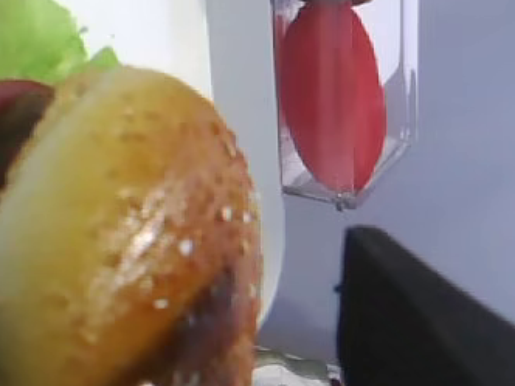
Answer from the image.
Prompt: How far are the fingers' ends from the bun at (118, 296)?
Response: around 2.8 cm

